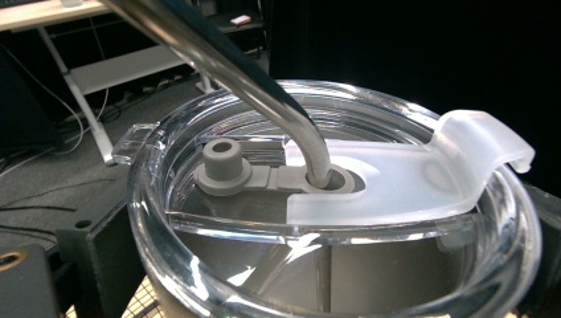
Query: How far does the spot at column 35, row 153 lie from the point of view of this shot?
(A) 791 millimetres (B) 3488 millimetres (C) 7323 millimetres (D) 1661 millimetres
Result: D
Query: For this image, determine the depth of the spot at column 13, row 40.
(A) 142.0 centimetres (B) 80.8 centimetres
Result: A
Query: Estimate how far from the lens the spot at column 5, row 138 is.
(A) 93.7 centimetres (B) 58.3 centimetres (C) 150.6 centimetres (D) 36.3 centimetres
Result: C
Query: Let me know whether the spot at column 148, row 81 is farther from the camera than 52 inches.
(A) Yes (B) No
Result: A
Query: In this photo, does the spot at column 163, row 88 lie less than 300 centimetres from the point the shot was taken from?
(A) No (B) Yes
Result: B
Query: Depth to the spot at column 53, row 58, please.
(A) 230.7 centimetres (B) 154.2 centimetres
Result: B
